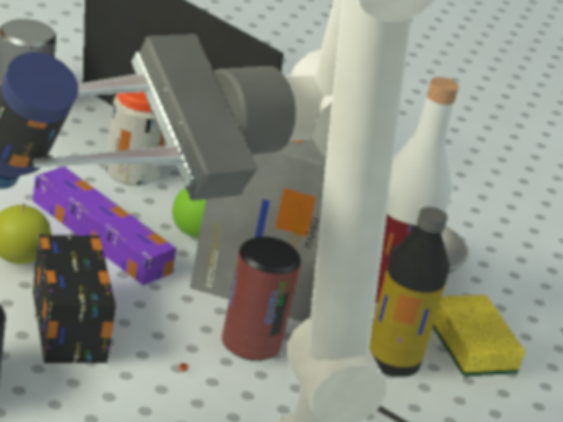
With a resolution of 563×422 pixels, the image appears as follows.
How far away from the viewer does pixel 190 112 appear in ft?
3.927

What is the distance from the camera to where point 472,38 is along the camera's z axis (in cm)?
239.6

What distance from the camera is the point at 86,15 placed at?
1.936 metres

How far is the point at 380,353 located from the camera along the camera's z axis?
62.35 inches

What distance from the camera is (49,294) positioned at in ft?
4.841

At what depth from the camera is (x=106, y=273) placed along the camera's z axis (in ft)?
4.997

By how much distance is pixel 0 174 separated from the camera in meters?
1.152
